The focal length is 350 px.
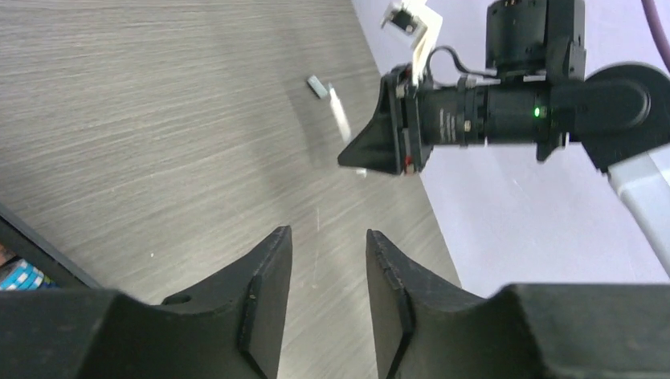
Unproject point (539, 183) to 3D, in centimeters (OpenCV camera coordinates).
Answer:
(29.5, -0.9, 49.8)

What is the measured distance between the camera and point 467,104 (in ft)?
0.99

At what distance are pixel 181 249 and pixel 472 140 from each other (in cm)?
28.3

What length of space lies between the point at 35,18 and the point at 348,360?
456 mm

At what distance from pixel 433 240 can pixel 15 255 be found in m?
0.52

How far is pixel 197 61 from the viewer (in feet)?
1.19

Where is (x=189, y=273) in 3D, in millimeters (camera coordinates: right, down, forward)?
(-135, 78, 319)

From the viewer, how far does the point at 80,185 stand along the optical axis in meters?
0.28

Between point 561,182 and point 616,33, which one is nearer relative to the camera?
point 616,33

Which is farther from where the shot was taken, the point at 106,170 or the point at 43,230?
the point at 106,170

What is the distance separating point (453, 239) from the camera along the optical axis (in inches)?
24.04

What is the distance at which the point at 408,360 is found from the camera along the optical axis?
0.07m

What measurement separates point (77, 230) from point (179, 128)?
0.12 meters

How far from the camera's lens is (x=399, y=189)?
0.55m

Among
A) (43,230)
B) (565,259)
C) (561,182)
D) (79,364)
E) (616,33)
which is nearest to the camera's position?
(79,364)

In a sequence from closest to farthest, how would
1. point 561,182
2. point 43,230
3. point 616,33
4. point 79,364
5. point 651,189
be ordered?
1. point 79,364
2. point 651,189
3. point 43,230
4. point 616,33
5. point 561,182

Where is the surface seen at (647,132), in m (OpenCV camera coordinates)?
(0.204, -0.037, 0.226)

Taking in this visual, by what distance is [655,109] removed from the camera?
222mm

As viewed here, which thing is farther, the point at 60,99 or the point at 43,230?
the point at 60,99

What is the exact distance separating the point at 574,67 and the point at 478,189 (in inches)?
12.44

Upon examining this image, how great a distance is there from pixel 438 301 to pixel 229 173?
0.33m

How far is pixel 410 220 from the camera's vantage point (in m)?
0.55

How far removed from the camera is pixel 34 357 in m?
0.03
